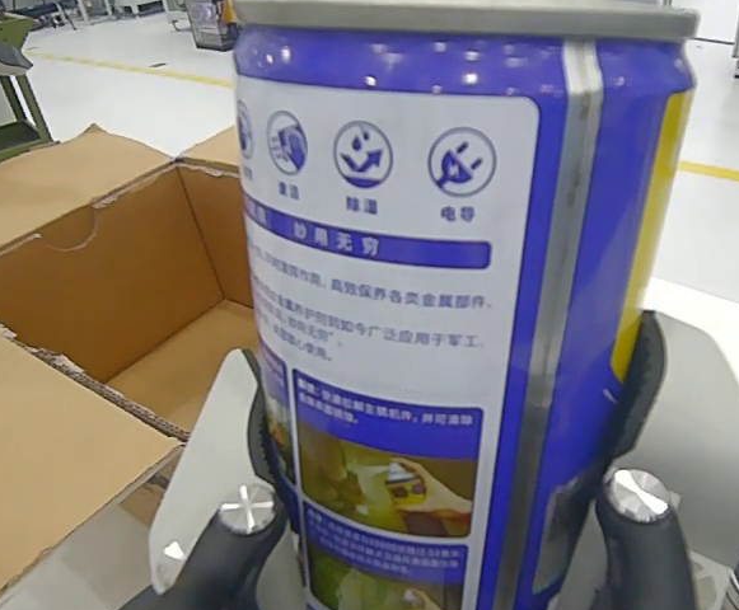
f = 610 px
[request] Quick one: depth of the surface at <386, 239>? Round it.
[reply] 7 cm
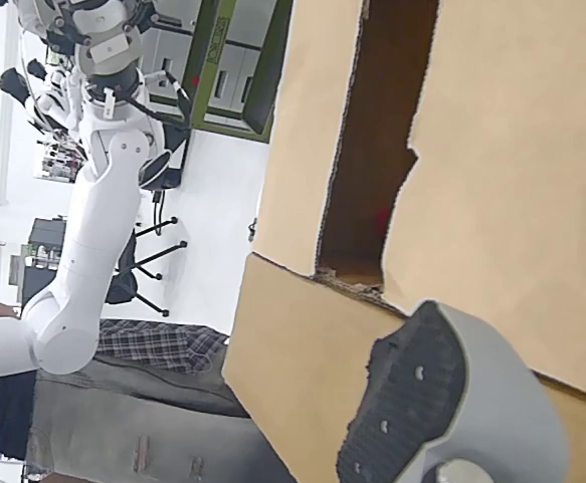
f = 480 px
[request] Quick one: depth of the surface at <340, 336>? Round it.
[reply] 28 cm
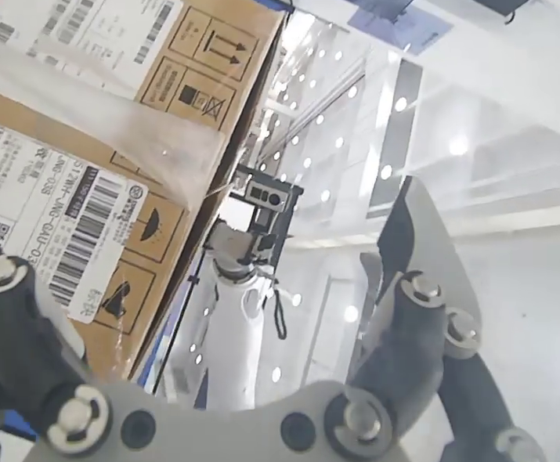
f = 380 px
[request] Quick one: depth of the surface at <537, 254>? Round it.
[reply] 615 cm
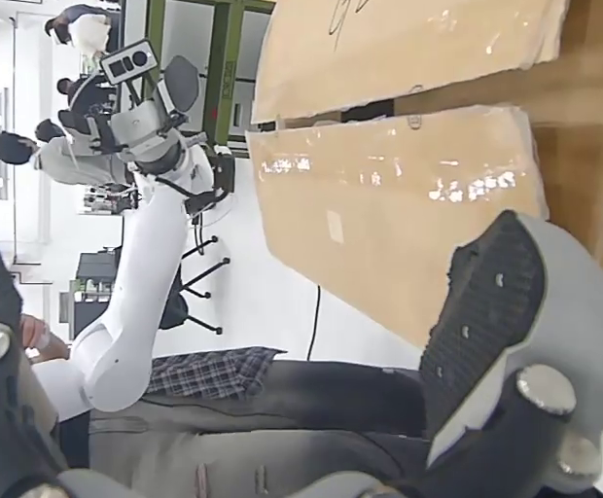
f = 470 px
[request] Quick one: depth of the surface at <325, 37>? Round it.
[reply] 31 cm
